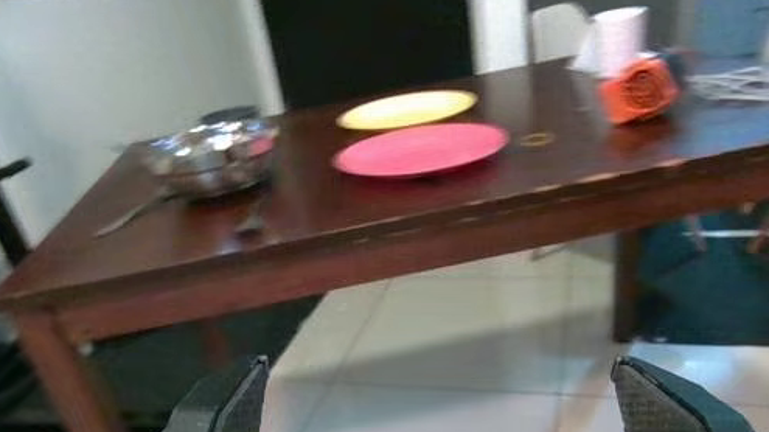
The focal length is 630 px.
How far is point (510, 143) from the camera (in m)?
0.755
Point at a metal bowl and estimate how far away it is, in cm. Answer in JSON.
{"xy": [221, 156], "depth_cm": 74.6}
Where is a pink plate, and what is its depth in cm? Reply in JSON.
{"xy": [404, 154], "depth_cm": 79.9}
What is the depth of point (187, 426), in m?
0.085
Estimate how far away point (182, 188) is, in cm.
74.9
